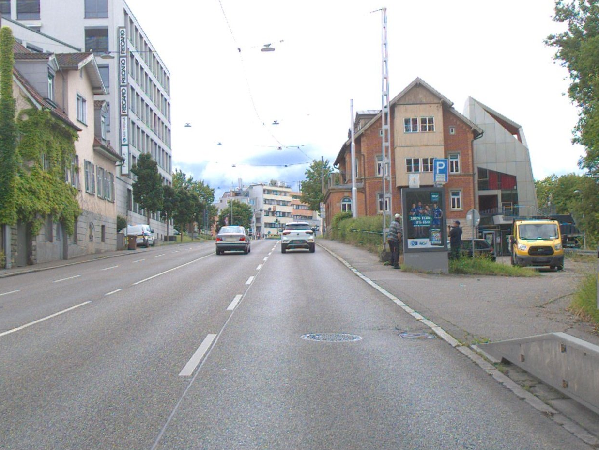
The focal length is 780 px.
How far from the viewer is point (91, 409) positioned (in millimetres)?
6555

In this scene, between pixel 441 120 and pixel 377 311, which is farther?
pixel 441 120

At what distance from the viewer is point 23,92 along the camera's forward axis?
36.5 m

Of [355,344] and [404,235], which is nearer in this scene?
[355,344]

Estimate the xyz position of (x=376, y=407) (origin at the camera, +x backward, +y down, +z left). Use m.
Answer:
(-6.54, 1.45, -0.65)

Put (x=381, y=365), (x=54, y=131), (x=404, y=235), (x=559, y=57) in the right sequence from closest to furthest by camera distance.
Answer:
1. (x=381, y=365)
2. (x=404, y=235)
3. (x=54, y=131)
4. (x=559, y=57)

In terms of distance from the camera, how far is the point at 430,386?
756cm

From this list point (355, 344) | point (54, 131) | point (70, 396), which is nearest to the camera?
point (70, 396)

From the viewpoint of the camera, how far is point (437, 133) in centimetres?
7167

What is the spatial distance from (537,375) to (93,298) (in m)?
11.0

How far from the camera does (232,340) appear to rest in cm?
1036

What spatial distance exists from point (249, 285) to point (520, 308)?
294 inches

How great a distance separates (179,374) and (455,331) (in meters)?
4.60

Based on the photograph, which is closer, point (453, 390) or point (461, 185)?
point (453, 390)

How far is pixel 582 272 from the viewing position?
45.1 ft

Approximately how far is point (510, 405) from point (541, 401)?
0.39 m

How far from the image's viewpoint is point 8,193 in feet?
104

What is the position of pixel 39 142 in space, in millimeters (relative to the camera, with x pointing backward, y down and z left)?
(-36620, -3656, 12146)

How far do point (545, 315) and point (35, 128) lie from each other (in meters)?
29.0

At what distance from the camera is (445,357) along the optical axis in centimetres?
910

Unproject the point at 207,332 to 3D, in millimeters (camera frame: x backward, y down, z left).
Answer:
(-11034, 1439, 1293)

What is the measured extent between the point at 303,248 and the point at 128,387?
3360 cm

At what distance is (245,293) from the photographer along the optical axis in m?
17.2
